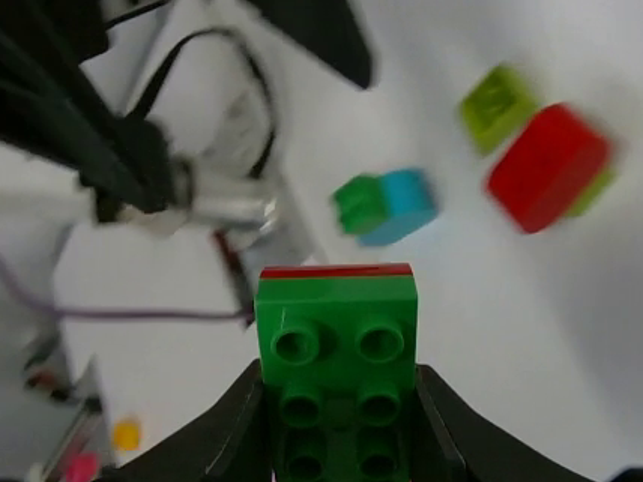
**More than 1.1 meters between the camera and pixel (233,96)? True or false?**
false

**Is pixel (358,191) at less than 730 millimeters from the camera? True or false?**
true

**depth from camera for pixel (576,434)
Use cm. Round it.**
Roughly 32 centimeters.

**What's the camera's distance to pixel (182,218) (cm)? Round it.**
The camera is 51 centimeters from pixel (182,218).

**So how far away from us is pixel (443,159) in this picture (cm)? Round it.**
About 41 centimeters from the camera.

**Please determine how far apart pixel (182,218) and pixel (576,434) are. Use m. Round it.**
It comes to 0.35 meters.

